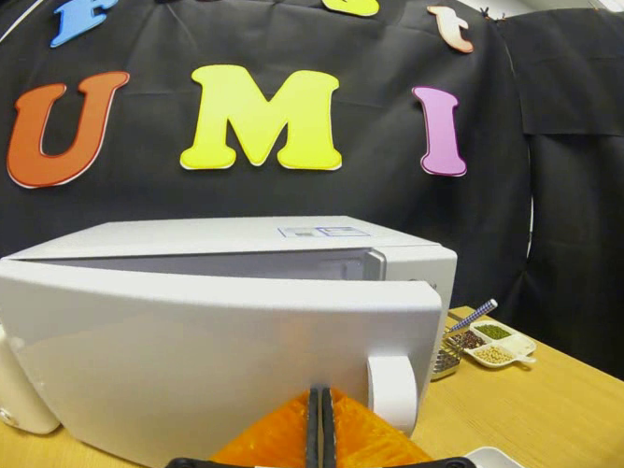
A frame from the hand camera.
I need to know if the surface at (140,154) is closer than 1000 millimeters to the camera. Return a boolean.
True
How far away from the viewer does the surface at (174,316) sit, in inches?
4.5 inches.
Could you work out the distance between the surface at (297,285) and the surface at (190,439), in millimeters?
127 millimeters.
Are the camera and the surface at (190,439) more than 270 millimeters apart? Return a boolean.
False
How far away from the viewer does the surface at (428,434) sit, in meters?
0.245 meters.
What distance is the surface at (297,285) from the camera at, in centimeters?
12.8 centimeters.
